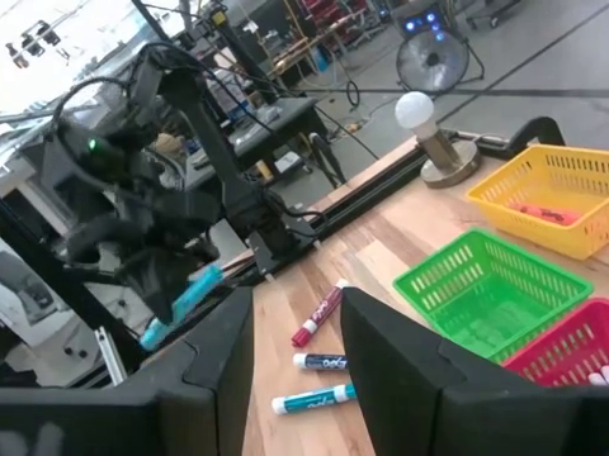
Q1. Is the red basket near [604, 331] beyond where the jaws end up after a 100 mm advance along their pointing direction? Write 1 for yes and 0 for no.
A1. 1

Q2. Horizontal alignment with the green basket near [491, 293] requires moving which way, left or right?
A2. right

Q3. The red basket near [604, 331], left of the hand or right of it?
A3. right

Q4. Determine if the end effector, advanced 600 mm along its pointing direction, would still be short of the green basket near [491, 293]. Write 1 for yes and 0 for no.
A4. 0

